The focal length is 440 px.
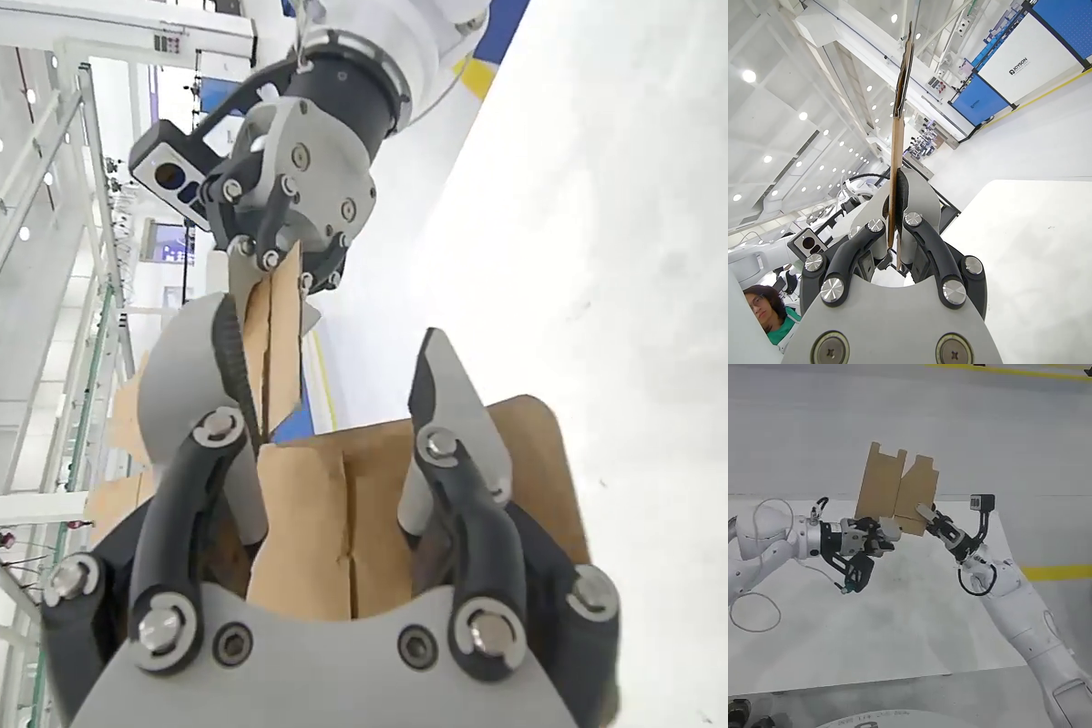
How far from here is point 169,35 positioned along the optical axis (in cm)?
585.8

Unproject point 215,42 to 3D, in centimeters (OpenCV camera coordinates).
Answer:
(-227.2, -497.9, 617.6)

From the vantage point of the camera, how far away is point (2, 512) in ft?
8.740

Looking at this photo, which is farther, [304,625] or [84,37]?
[84,37]

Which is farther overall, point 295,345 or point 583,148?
point 583,148

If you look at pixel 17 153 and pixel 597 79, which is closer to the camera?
pixel 597 79

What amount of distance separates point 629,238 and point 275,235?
32.2 centimetres

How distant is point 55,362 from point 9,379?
28.29 inches

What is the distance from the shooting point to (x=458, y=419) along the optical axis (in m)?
0.098

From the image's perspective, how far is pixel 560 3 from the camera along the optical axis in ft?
1.372

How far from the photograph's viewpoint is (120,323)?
652.2cm

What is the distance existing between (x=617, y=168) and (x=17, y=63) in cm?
876.5

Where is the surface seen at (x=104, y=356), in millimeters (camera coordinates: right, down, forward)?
(-3939, -113, 6243)

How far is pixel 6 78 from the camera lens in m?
5.597

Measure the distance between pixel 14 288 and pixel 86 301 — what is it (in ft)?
3.473

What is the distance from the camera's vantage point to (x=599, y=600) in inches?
2.91

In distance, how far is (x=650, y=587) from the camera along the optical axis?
357 millimetres

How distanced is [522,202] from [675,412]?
262mm

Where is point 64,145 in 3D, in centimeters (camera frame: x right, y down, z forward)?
(-465.8, -340.7, 607.7)

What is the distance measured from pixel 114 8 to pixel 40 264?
3787 mm

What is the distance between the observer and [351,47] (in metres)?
0.193

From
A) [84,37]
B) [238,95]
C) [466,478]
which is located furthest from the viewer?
[84,37]

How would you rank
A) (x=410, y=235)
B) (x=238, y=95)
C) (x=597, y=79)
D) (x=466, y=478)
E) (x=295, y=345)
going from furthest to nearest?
(x=410, y=235) → (x=597, y=79) → (x=238, y=95) → (x=295, y=345) → (x=466, y=478)
